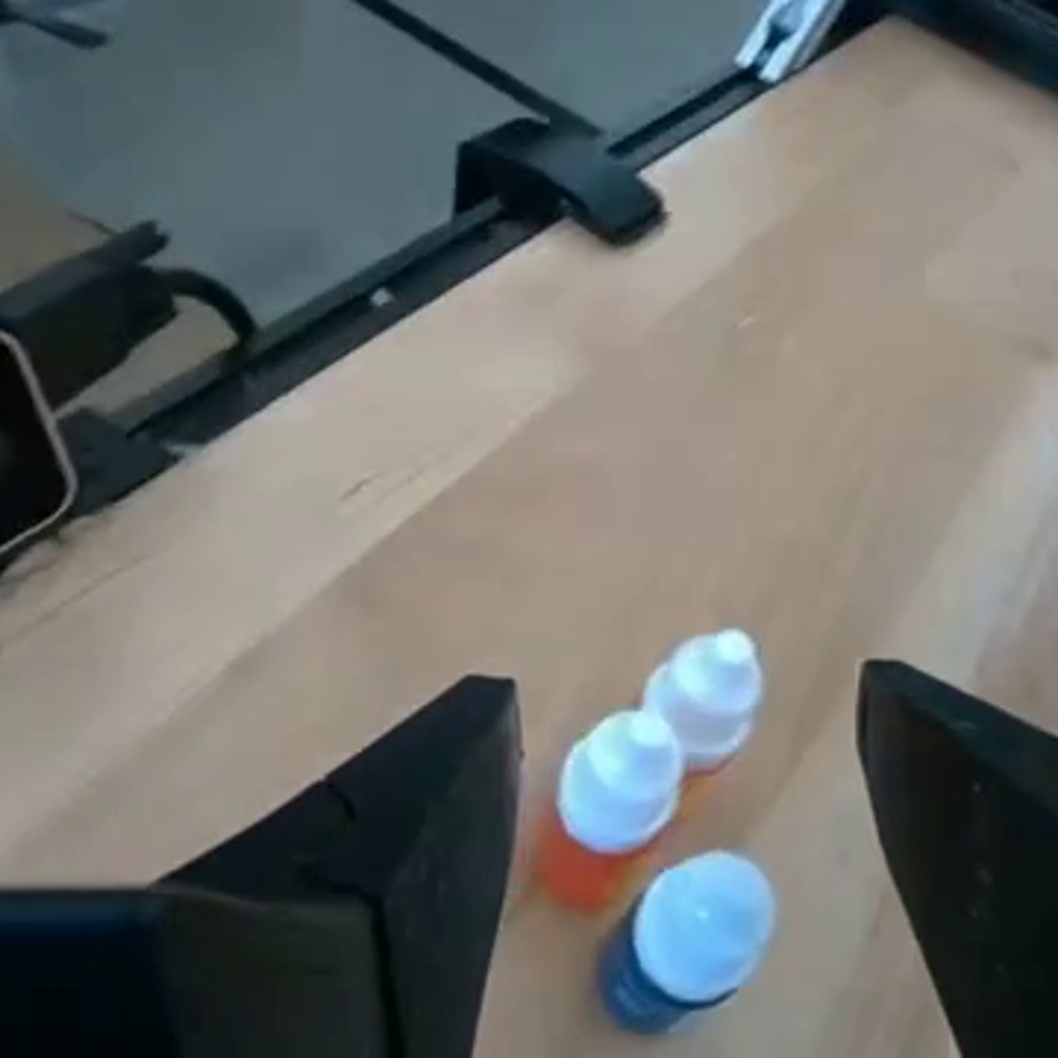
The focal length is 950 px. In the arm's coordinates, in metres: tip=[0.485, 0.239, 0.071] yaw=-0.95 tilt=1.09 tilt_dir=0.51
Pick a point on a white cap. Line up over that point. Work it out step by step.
White cap: pixel (703, 915)
Spot straight below the gripper: (630, 812)
Offset right in the image ≈ 0.010 m
Offset up in the image ≈ -0.014 m
Image right, in the arm's axes = (cos(yaw), sin(yaw)) = (cos(-0.95), sin(-0.95)) = (0.582, -0.813)
Image up, in the arm's axes = (-sin(yaw), cos(yaw)) = (0.813, 0.582)
Move = offset right × image right + offset up × image up = 0.010 × (0.582, -0.813) + (-0.014) × (0.813, 0.582) = (-0.006, -0.016) m
New position = tip + move = (0.485, 0.239) + (-0.006, -0.016) = (0.479, 0.223) m
Length of the move = √((-0.006)² + (-0.016)²) = 0.017 m
Lined up before moving (within 0.02 m)? 0.017 < 0.02, so yes
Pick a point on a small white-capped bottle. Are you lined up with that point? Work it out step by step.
Small white-capped bottle: pixel (703, 689)
Spot straight below the gripper: (630, 812)
Offset right in the image ≈ 0.011 m
Offset up in the image ≈ 0.018 m
Image right, in the arm's axes = (cos(yaw), sin(yaw)) = (cos(-0.95), sin(-0.95)) = (0.582, -0.813)
Image up, in the arm's axes = (-sin(yaw), cos(yaw)) = (0.813, 0.582)
Move = offset right × image right + offset up × image up = 0.011 × (0.582, -0.813) + 0.018 × (0.813, 0.582) = (0.021, 0.002) m
New position = tip + move = (0.485, 0.239) + (0.021, 0.002) = (0.506, 0.241) m
Length of the move = √(0.021² + 0.002²) = 0.021 m
Lined up (within 0.02 m)? 0.021 ≥ 0.02, so no
